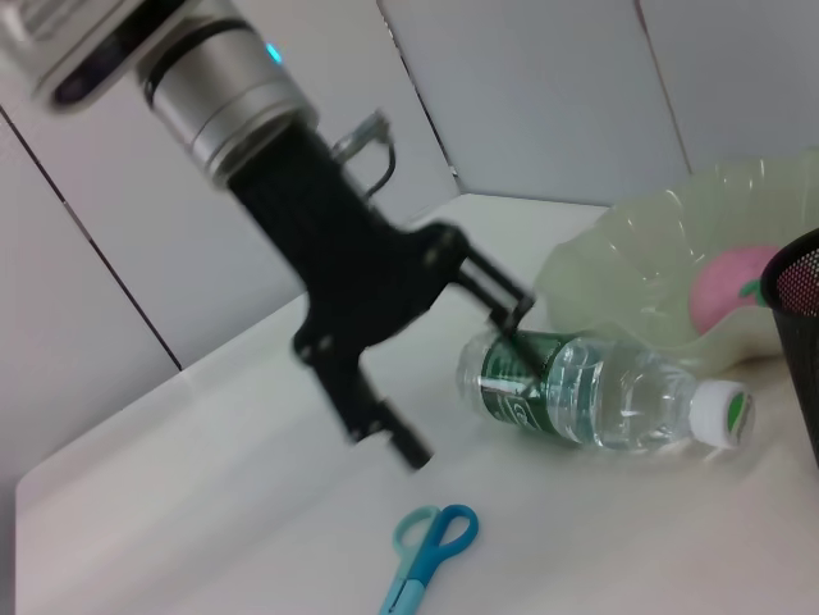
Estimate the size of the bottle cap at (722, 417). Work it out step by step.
Actual size ≈ 3.2 cm
Opposite edges: (722, 381), (722, 447)
Apparent size = 447 − 381 = 66 px
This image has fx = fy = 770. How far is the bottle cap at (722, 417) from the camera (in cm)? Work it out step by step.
Depth = focal length × actual size / apparent size = 770 × 3.2 / 66 = 37.3 cm
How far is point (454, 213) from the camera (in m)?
0.930
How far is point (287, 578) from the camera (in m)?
0.468
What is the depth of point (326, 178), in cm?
34.1
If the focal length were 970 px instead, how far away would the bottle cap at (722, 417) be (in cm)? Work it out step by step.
Depth = focal length × actual size / apparent size = 970 × 3.2 / 66 = 47.0 cm
